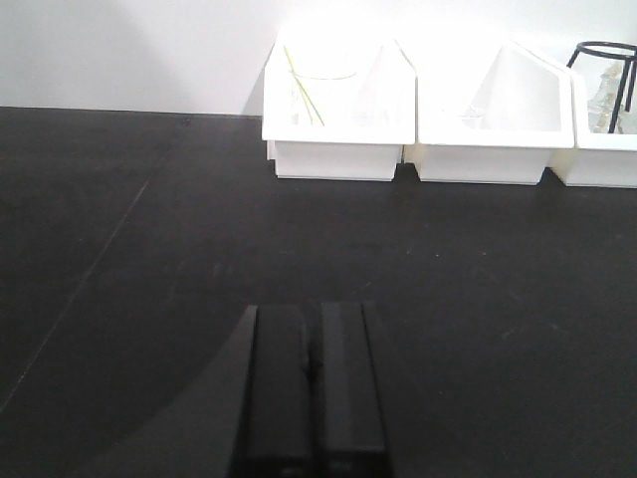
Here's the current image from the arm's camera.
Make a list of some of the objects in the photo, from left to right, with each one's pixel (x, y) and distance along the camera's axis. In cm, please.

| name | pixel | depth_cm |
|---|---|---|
| white plastic bin | [342, 112] | 56.9 |
| white plastic bin | [521, 111] | 58.5 |
| white plastic bin | [597, 159] | 51.2 |
| clear plastic bottle | [600, 108] | 56.8 |

